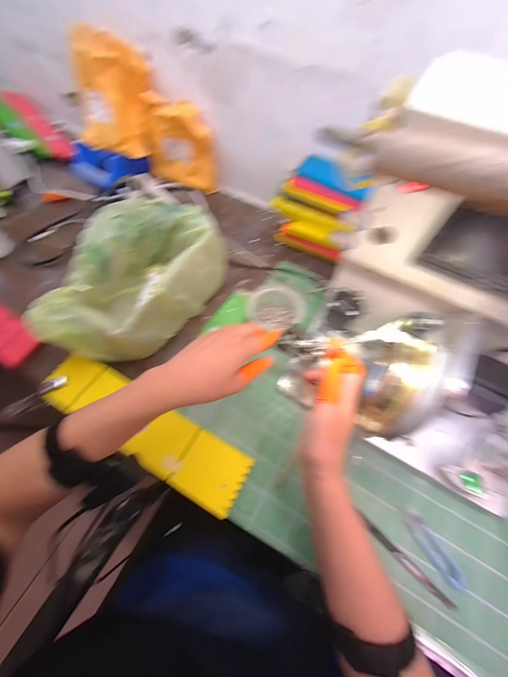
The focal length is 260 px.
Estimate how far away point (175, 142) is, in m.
0.584
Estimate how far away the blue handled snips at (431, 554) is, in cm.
34.4
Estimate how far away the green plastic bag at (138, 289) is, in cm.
46.5
